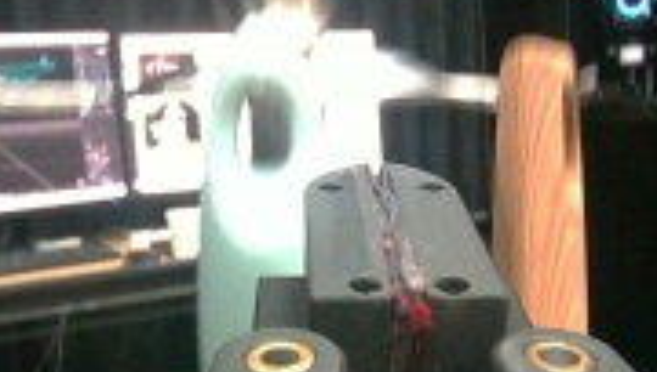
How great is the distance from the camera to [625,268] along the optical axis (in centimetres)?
150.0

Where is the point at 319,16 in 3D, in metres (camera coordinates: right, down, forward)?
(-0.002, -0.038, 0.179)

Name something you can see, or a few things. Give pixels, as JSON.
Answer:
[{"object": "mint-green handle", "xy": [257, 224]}]

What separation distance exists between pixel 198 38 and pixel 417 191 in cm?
169.9

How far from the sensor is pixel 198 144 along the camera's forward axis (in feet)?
5.772

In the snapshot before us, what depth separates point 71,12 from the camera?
201.6 centimetres

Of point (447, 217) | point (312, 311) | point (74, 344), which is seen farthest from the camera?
point (74, 344)

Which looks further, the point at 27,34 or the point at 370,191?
the point at 27,34

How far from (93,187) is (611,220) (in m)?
1.038

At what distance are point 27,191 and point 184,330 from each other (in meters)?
0.632

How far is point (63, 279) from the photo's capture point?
3.648 feet

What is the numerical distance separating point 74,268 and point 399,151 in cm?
129.2

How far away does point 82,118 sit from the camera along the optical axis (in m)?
1.635

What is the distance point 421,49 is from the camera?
8.293 feet

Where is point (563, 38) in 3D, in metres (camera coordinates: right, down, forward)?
(0.436, -0.274, 1.499)

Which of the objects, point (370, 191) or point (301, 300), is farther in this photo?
point (370, 191)

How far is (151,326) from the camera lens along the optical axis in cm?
199.4

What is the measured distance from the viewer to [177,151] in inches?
68.38
